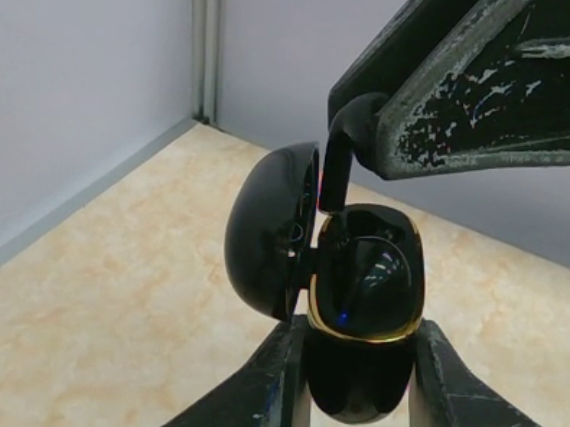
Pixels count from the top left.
Operator: Camera-to-surface at <563, 6> range? Reply in plain English.
Robot: It's 123 mm away.
Operator: Guess how far the surface at <261, 150> is from the lens. Reply in plain English.
Robot: Its depth is about 840 mm.
Operator: how about the surface at <504, 199>, is it farther than 400 mm from the camera
(yes/no)
Robot: Yes.
Operator: Tell me how far it is between the surface at <22, 250> and the surface at <113, 263>. Reply in plain English.
Robot: approx 92 mm
Operator: Of the surface at <238, 339> and the surface at <377, 65>, which lies nearer to the camera? Reply in plain English.
Robot: Closer: the surface at <377, 65>
